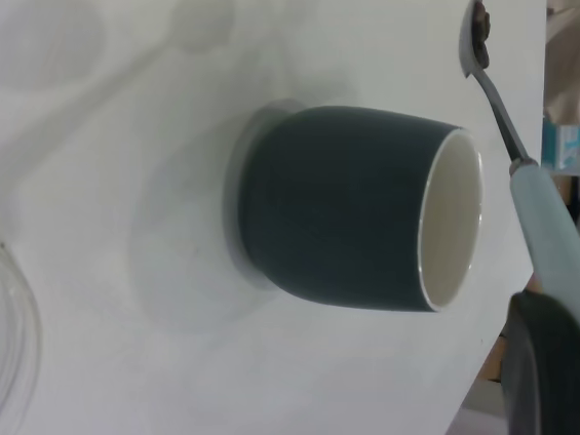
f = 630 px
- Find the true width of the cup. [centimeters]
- 11.8 centimeters.
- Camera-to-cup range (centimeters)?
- 25.1 centimeters.
